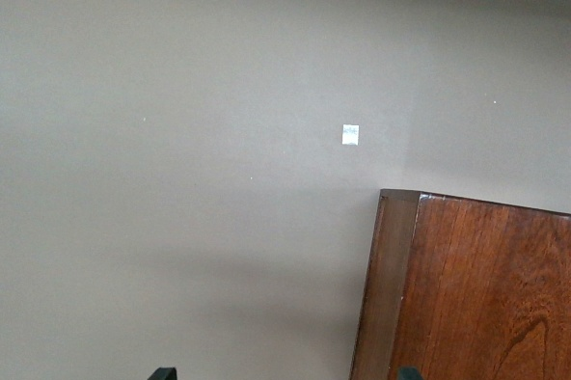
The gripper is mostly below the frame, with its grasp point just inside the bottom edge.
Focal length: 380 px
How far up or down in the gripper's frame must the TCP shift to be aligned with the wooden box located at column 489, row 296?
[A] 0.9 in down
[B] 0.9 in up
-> A
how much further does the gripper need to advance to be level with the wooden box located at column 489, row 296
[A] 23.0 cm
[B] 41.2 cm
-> A
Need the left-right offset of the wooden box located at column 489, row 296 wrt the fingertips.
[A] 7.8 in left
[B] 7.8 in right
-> B
